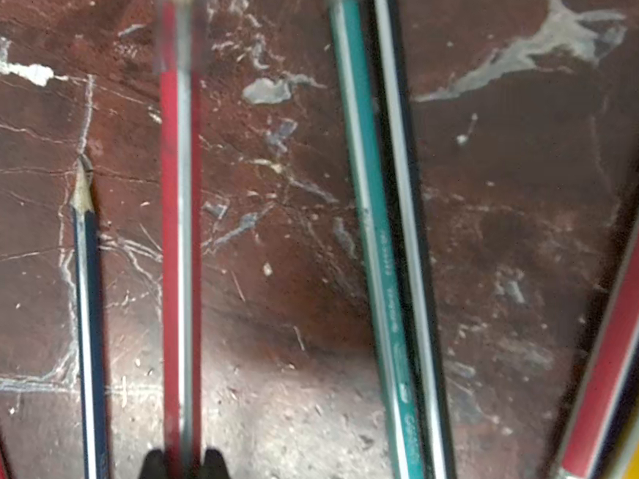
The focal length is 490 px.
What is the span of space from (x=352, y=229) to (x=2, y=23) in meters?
0.12

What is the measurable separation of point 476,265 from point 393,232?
2.3 cm

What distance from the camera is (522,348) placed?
0.491 ft

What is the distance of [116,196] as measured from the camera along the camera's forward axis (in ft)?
0.47

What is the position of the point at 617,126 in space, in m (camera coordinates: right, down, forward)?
(0.069, -0.027, 0.143)

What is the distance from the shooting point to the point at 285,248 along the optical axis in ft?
0.48

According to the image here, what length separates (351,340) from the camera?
0.488 feet

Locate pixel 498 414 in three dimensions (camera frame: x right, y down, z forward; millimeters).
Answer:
(43, 42, 152)

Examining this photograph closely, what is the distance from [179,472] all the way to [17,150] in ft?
0.36

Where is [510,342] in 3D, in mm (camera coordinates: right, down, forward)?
(46, 24, 150)

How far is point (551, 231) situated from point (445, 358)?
0.04m

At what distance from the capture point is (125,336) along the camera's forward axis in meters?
0.15

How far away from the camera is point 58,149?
5.51 inches

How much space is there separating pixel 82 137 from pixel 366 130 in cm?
8.4

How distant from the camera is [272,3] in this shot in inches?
5.40

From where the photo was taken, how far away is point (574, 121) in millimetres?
143

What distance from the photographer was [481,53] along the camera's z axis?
0.14 m

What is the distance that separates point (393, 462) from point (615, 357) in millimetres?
57
